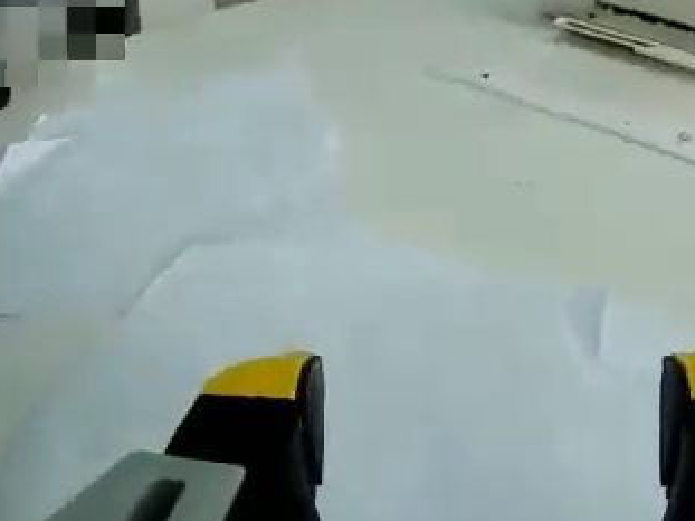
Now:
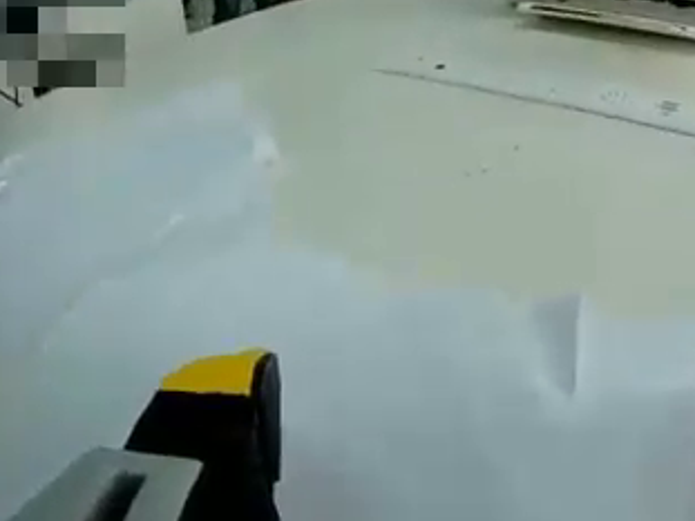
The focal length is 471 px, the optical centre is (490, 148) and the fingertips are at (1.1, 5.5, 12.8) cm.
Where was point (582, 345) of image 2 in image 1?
[605, 339]
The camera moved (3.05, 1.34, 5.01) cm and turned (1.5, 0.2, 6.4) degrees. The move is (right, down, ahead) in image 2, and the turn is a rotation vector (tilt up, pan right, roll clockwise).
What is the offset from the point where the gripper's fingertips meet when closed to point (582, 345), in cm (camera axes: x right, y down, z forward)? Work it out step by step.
In image 1: (605, 339)
Lens distortion: too large to triangulate
Depth ~ 14.5 cm
Right of the camera ~ 3.0 cm
Down from the camera ~ 6.6 cm
Offset = (right, down, depth) - fingertips = (3.0, 6.6, 14.5) - (1.1, 5.5, 12.8) = (1.9, 1.1, 1.7) cm
Between the fingers? no
